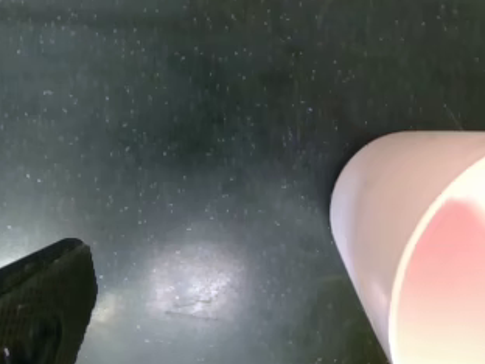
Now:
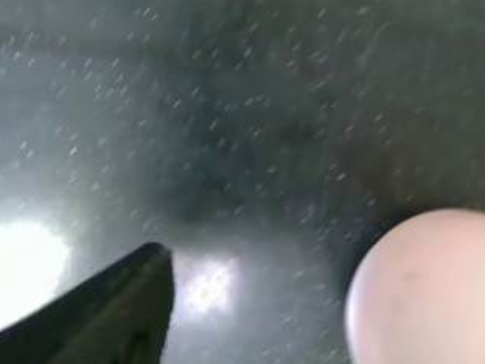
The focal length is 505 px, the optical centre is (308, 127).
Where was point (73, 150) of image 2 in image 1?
[107, 98]
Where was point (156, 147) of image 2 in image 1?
[169, 92]
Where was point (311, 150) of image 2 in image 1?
[286, 89]
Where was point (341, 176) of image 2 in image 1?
[310, 108]
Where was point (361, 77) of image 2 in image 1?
[319, 32]
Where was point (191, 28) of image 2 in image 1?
[189, 2]
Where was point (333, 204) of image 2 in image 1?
[306, 131]
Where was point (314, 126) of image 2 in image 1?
[287, 71]
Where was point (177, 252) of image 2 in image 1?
[190, 174]
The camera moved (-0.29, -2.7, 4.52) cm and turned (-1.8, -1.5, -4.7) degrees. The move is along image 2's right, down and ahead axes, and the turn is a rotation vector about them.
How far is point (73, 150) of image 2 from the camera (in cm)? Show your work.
In image 1: (107, 98)
Lens distortion: small
With the camera's turn undone = (107, 98) rotated by (1.8, 1.5, 4.7) degrees = (125, 67)
Disparity in y = 67 - 150 = -83 px
Pixels from centre = 67 - 127 = -60 px
Depth = (focal length * move down - pixels from centre * move ahead) / disparity = (505 * (-2.7) - (-60) * 4.52) / (-83) = (-1363.5 - (-271.2)) / (-83) = -1092.3 / (-83) = 13.2 cm
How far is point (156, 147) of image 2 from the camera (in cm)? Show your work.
In image 1: (169, 92)
Lens distortion: small
With the camera's turn undone = (169, 92) rotated by (1.8, 1.5, 4.7) degrees = (187, 66)
Disparity in y = 66 - 147 = -81 px
Pixels from centre = 66 - 127 = -61 px
Depth = (focal length * move down - pixels from centre * move ahead) / disparity = (505 * (-2.7) - (-61) * 4.52) / (-81) = (-1363.5 - (-275.72)) / (-81) = -1087.78 / (-81) = 13.4 cm
